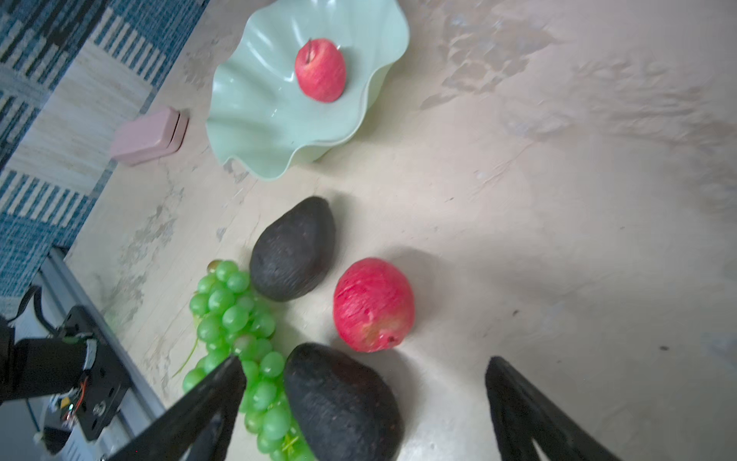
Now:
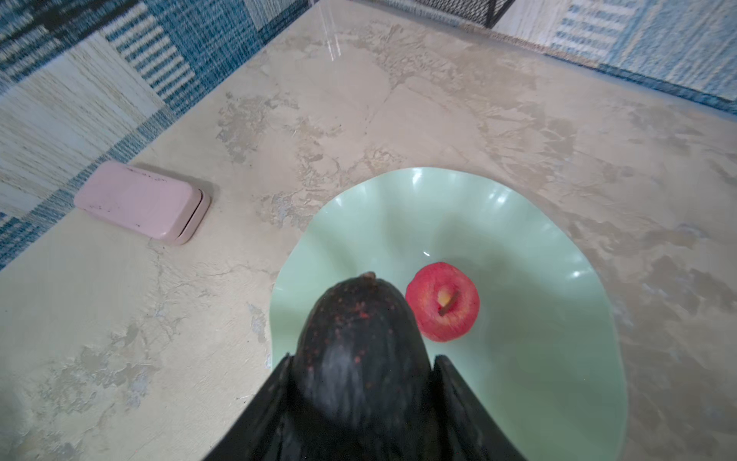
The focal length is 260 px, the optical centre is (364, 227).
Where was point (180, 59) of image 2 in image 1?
[150, 46]
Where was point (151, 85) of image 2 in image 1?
[137, 73]
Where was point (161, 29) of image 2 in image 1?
[128, 25]
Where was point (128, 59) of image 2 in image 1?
[114, 55]
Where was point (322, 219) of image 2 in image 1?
[233, 60]
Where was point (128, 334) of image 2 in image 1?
[157, 211]
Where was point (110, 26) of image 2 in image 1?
[94, 32]
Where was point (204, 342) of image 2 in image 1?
[199, 191]
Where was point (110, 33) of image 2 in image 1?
[96, 38]
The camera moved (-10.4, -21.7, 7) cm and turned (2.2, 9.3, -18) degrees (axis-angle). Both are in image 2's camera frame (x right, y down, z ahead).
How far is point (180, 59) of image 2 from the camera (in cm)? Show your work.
Match in image 1: (150, 46)
Lens distortion: small, but non-square pixels can throw off triangulation
Depth ≈ 42.4 cm
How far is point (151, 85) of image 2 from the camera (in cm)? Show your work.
Match in image 1: (137, 73)
Lens distortion: small, but non-square pixels can throw off triangulation
Depth ≈ 41.3 cm
